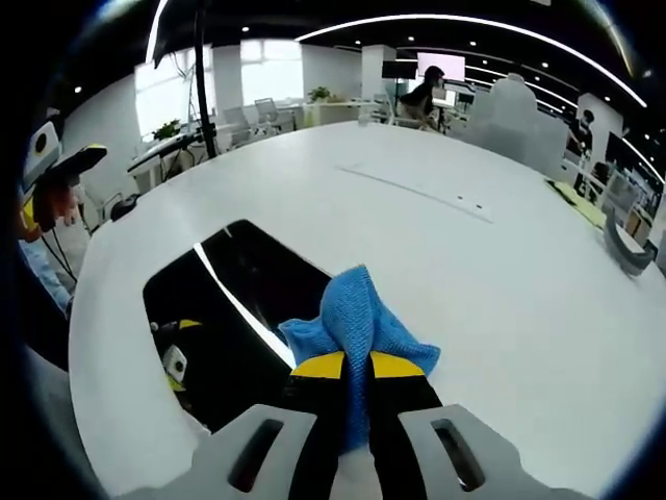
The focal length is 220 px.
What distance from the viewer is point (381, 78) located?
4218 millimetres

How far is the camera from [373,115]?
4015 millimetres

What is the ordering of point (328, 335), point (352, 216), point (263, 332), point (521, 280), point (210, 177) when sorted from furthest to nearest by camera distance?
point (210, 177) > point (352, 216) > point (521, 280) > point (263, 332) > point (328, 335)

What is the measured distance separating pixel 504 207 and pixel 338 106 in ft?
12.538

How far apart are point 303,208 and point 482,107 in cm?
93.5

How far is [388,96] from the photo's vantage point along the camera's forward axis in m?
3.306

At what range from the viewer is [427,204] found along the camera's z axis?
0.933 feet

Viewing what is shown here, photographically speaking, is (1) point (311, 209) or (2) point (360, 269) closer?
(2) point (360, 269)

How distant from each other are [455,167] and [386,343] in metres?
0.456

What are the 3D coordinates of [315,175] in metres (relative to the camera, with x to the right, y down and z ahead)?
(-0.052, -0.138, 0.366)

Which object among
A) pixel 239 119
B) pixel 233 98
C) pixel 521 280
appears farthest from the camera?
pixel 233 98

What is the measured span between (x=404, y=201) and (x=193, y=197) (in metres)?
0.382

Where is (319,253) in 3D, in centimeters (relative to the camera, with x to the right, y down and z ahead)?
(-2.5, 0.0, 21.1)

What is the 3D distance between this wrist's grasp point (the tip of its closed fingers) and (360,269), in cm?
4.8

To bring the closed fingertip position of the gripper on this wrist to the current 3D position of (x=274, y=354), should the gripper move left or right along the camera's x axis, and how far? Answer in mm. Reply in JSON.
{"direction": "left", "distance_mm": 59}

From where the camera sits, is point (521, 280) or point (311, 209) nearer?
point (521, 280)

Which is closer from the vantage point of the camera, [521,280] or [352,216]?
[521,280]

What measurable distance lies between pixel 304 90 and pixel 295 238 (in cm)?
546.5

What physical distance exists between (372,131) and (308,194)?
0.548 m

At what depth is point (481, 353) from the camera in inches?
4.97

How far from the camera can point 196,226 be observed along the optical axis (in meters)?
0.259

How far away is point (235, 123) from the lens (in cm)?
214.5

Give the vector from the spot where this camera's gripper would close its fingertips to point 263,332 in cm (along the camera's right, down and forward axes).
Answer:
(-7.0, 0.1, 1.4)

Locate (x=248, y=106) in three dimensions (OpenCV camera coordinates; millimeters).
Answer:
(-1937, -2925, 3317)

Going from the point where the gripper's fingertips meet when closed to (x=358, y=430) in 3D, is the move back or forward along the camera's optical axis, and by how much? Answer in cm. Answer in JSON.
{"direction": "back", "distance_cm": 4.4}

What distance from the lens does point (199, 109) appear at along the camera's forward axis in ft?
1.867

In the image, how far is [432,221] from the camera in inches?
9.97
